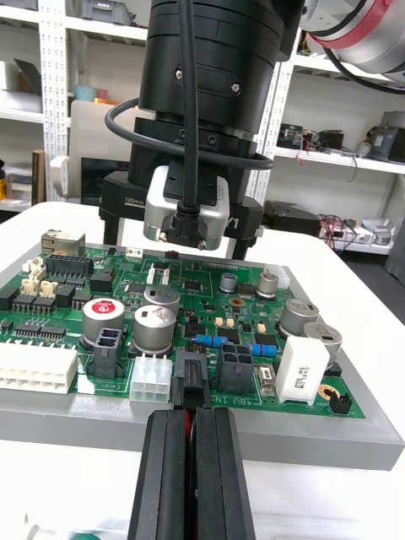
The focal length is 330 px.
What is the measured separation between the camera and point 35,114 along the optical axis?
2.07 meters

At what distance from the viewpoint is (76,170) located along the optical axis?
1.69 metres

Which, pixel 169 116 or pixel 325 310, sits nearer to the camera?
pixel 169 116

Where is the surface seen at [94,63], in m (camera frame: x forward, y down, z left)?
(2.284, -1.433, 0.736)

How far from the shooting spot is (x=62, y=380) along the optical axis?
0.11 metres

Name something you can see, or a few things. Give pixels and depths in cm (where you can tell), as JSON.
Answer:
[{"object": "white block", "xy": [302, 369], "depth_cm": 11.3}, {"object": "white connector", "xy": [152, 381], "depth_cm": 11.3}, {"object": "board", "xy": [202, 325], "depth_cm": 16.4}, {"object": "black plug", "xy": [192, 381]}]

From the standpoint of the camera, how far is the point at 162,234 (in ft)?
0.50

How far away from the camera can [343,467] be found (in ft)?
0.37

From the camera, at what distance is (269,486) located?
4.73 inches

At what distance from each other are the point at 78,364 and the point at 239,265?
15.0cm

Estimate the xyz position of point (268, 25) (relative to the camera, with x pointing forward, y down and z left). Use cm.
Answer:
(18.5, -13.8, -3.9)

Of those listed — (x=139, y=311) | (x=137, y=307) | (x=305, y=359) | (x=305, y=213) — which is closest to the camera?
(x=305, y=359)

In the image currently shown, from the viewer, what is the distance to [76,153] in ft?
5.43

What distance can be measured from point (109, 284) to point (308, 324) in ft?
0.35

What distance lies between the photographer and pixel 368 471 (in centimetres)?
12.1

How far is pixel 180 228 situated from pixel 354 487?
0.404 ft

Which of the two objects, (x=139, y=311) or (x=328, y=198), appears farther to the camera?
(x=328, y=198)

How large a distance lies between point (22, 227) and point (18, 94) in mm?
1882
